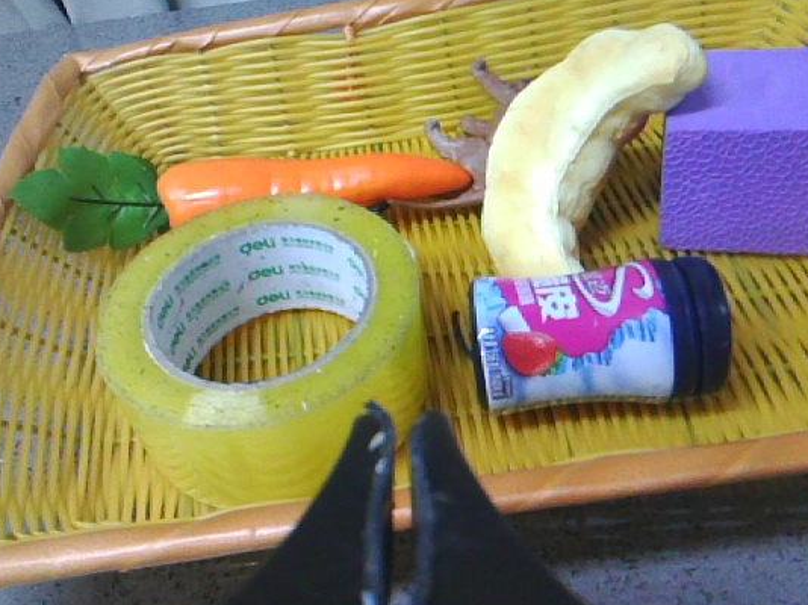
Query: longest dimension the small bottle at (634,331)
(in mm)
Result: About 79 millimetres, I think.
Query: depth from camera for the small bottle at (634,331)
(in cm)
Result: Roughly 23.4 centimetres from the viewpoint.
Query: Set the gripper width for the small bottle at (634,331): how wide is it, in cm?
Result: 4.2 centimetres, roughly.
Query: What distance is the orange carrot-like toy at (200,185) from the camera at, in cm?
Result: The orange carrot-like toy at (200,185) sits about 33.5 centimetres away.
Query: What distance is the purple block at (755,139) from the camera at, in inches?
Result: The depth is 10.7 inches.
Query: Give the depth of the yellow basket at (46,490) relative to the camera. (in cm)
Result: 25.1 centimetres, roughly.
